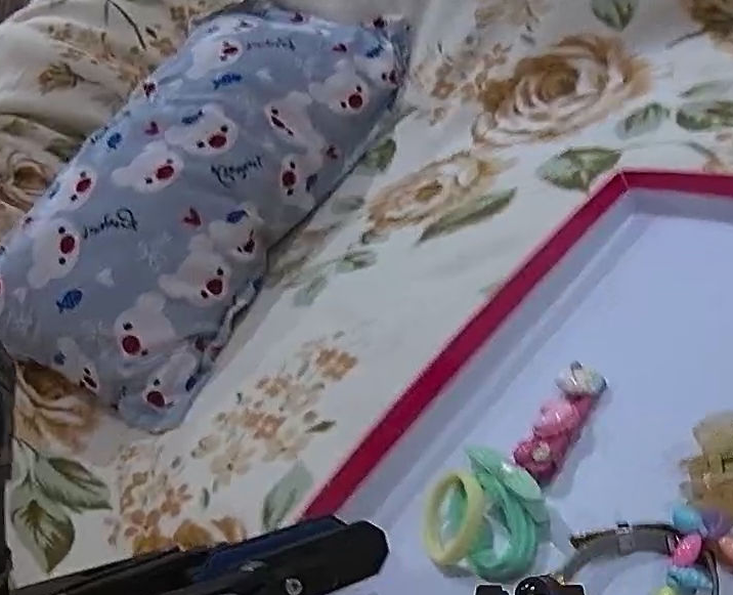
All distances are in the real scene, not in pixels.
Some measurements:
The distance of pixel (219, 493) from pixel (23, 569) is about 236 mm.
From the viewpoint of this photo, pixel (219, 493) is 405 mm away.
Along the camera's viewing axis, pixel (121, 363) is 557 mm out.
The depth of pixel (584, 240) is 321 mm.
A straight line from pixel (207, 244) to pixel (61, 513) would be 279 mm long.
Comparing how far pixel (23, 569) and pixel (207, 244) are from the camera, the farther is pixel (207, 244).
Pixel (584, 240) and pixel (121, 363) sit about 425 mm from each other.
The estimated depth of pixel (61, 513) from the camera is 499 mm.
